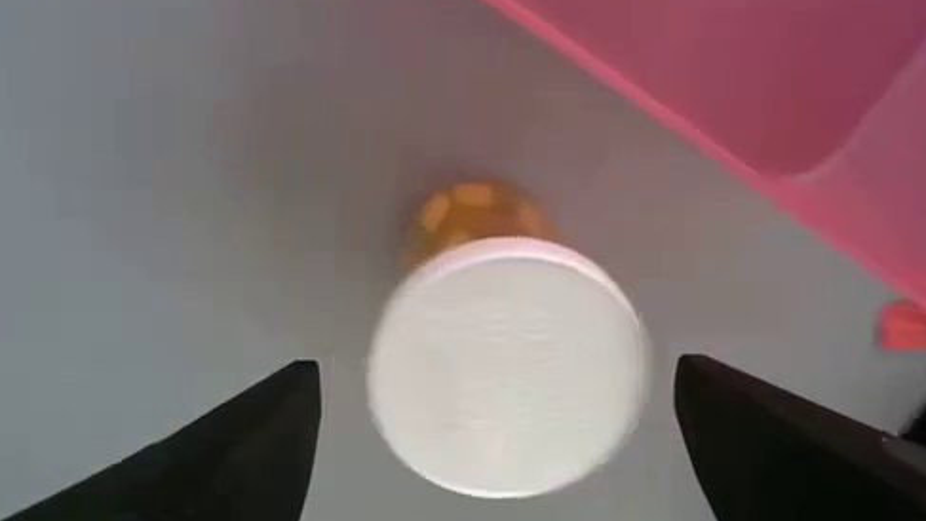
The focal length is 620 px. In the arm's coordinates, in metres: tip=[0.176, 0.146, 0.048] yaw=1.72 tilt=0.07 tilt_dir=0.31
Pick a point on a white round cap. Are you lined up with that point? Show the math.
White round cap: at (508, 364)
Where the gripper would land: (513, 389)
Offset right in the picture ≈ -0.002 m
Offset up in the picture ≈ 0.013 m
Picture right, in the arm's axes = (cos(yaw), sin(yaw)) = (cos(1.72), sin(1.72)) = (-0.149, 0.989)
Picture up, in the arm's axes = (-sin(yaw), cos(yaw)) = (-0.989, -0.149)
Move = offset right × picture right + offset up × picture up = -0.002 × (-0.149, 0.989) + 0.013 × (-0.989, -0.149) = (-0.013, -0.004) m
New position = tip + move = (0.176, 0.146) + (-0.013, -0.004) = (0.163, 0.142) m
Distance to move = √((-0.013)² + (-0.004)²) = 0.014 m
Lined up (within 0.02 m)? 0.014 < 0.02, so yes
